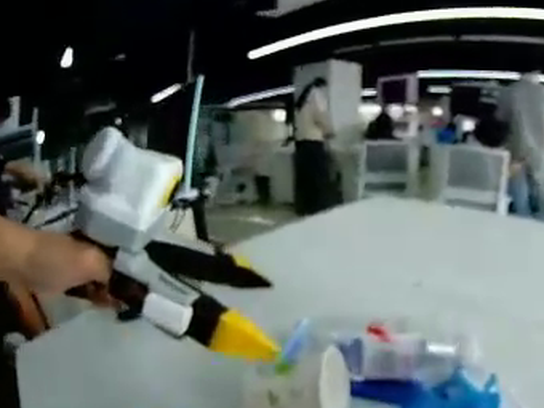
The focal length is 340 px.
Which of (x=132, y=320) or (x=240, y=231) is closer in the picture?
(x=132, y=320)

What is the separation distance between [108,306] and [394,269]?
471 millimetres

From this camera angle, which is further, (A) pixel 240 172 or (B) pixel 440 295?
(A) pixel 240 172

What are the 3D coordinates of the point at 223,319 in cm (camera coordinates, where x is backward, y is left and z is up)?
(-22.4, 3.6, -7.7)

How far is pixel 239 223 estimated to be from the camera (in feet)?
13.427

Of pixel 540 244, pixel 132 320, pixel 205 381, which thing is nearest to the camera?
pixel 205 381

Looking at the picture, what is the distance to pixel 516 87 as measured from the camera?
1987 millimetres

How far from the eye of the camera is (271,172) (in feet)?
15.342

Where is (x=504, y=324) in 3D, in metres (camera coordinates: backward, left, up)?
(-0.343, -0.299, -0.149)

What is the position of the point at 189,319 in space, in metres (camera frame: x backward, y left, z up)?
(-0.221, 0.060, -0.075)

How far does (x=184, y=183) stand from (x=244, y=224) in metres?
3.289

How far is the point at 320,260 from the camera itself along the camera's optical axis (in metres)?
0.646

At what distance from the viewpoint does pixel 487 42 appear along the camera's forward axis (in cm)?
426.9

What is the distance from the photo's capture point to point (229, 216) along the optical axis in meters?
4.450

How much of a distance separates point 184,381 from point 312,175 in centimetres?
347.0

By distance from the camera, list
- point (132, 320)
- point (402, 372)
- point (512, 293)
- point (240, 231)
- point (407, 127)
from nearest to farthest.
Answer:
point (402, 372) → point (512, 293) → point (132, 320) → point (407, 127) → point (240, 231)

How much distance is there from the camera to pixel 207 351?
1.308 feet

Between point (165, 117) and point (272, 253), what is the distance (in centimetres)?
43.4

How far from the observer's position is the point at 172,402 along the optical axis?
0.313 metres

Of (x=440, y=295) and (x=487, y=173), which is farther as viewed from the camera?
(x=487, y=173)

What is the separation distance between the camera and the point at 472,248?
23.90 inches

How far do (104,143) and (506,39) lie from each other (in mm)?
5405

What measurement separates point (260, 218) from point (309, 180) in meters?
0.795
